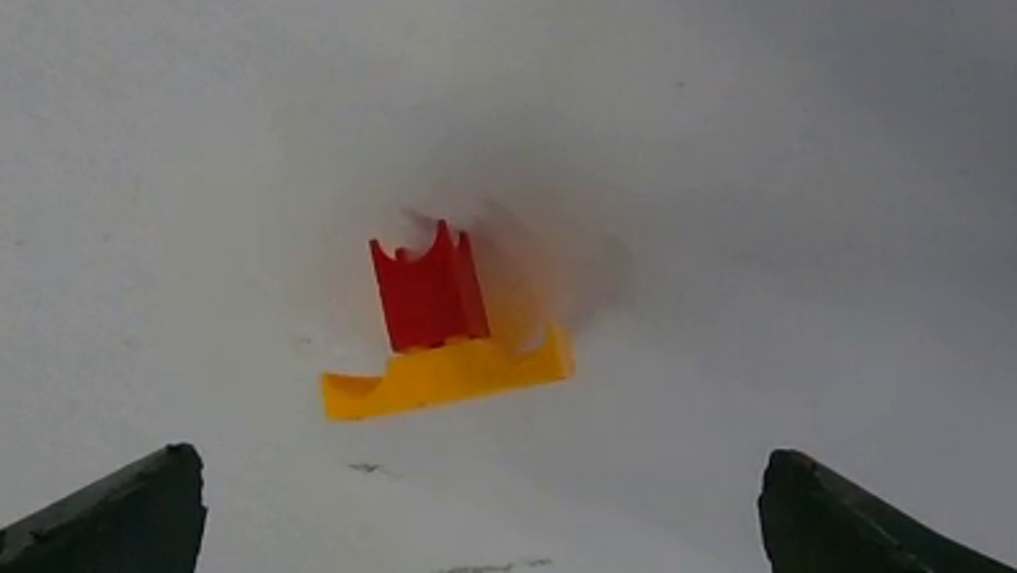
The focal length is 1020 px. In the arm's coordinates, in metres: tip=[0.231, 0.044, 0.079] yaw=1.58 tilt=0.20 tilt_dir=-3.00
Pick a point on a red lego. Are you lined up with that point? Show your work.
Red lego: pixel (427, 290)
Going straight down, the gripper lands at: (500, 214)
Gap right in the image ≈ -0.013 m
Gap up in the image ≈ -0.006 m
Image right, in the arm's axes = (cos(yaw), sin(yaw)) = (cos(1.58), sin(1.58)) = (-0.009, 1.000)
Image up, in the arm's axes = (-sin(yaw), cos(yaw)) = (-1.000, -0.009)
Move = gap right × image right + gap up × image up = -0.013 × (-0.009, 1.000) + (-0.006) × (-1.000, -0.009) = (0.006, -0.013) m
New position = tip + move = (0.231, 0.044) + (0.006, -0.013) = (0.237, 0.031) m
Length of the move = √(0.006² + (-0.013)²) = 0.014 m
Lined up (within 0.02 m)? 0.014 < 0.02, so yes
